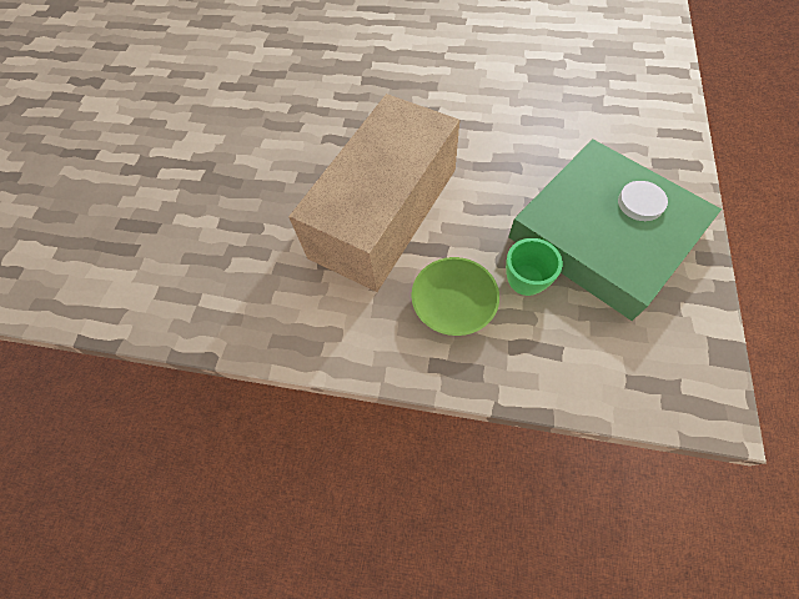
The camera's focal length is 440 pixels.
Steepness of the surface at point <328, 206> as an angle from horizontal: 0 degrees
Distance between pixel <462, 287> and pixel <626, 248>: 7.8 inches
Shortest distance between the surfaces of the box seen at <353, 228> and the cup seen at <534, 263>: 5.0 inches
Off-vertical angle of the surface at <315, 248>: 0 degrees
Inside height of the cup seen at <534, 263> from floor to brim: 1.7 inches
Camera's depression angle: 64 degrees
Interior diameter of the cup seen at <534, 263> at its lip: 2.2 inches
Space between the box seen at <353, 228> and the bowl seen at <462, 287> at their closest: 1.6 inches
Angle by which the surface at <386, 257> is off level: 90 degrees
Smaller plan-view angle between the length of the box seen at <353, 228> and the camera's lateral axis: 61 degrees
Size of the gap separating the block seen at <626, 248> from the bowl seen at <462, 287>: 2.8 inches
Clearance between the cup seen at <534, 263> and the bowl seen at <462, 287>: 0.6 inches
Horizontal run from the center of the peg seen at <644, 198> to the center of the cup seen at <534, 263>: 6.5 inches
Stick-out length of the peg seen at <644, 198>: 0.4 inches
